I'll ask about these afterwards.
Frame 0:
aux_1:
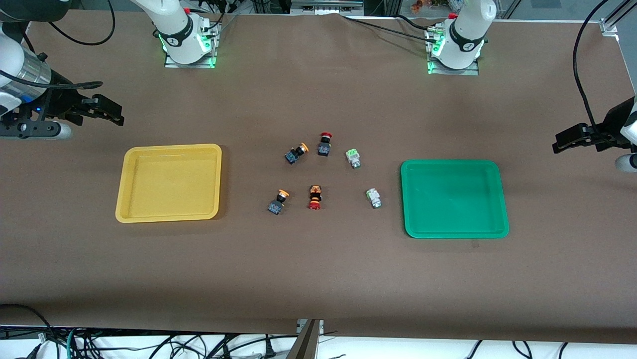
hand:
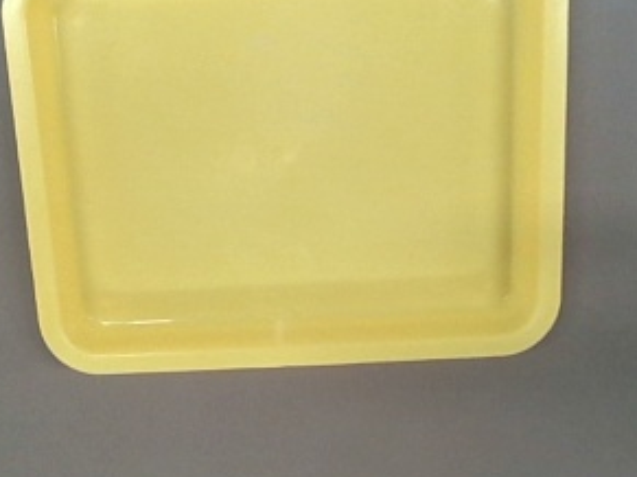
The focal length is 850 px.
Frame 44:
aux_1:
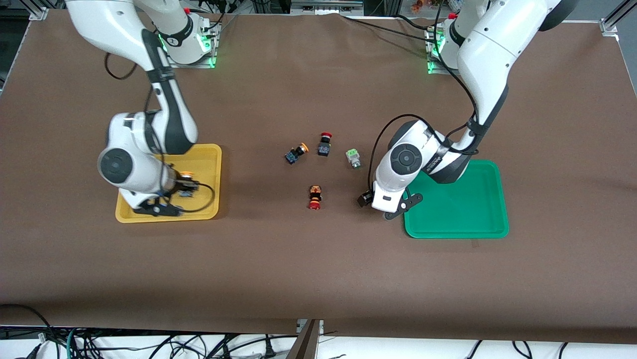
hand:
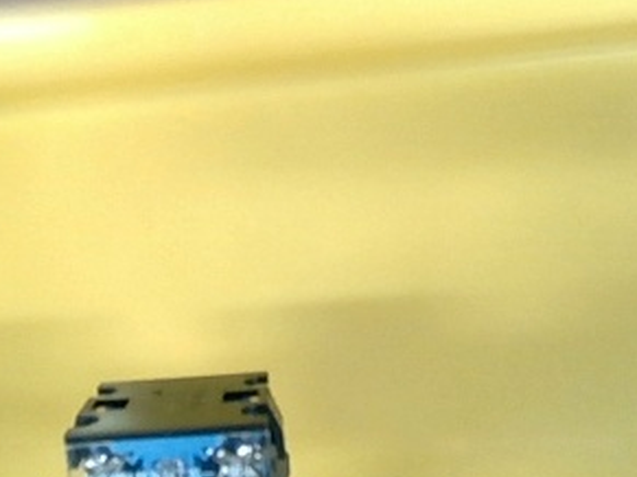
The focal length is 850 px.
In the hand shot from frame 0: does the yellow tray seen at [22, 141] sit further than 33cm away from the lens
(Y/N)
Y
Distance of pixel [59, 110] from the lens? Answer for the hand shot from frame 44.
Estimated at 20.8cm.
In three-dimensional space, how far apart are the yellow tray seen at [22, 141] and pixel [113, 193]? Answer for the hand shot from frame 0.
Approximately 6.7cm.
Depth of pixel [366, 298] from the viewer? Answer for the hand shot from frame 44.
I'd say 23.3cm.
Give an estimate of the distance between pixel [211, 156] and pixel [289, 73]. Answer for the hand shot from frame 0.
Approximately 7.3cm.
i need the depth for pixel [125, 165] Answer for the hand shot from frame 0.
Maybe 54.1cm.
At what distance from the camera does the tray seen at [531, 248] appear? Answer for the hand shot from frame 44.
About 23.3cm from the camera.
